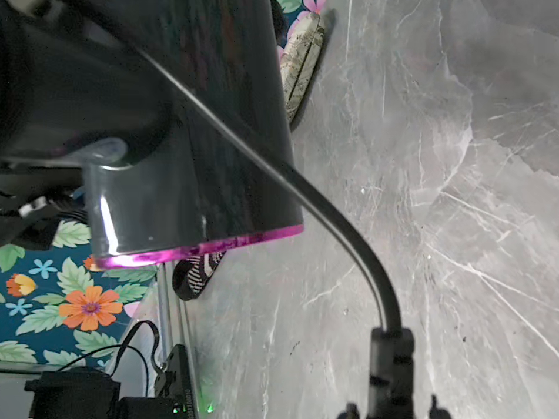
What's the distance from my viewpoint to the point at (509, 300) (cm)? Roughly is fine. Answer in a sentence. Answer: The camera is separated from the point at (509, 300) by 21 centimeters.
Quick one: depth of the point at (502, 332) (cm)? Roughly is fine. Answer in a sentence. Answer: The z-distance from the camera to the point at (502, 332) is 21 centimeters.
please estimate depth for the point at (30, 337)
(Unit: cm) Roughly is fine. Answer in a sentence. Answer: The point at (30, 337) is at a depth of 79 centimeters.
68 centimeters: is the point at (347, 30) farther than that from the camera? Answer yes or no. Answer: No
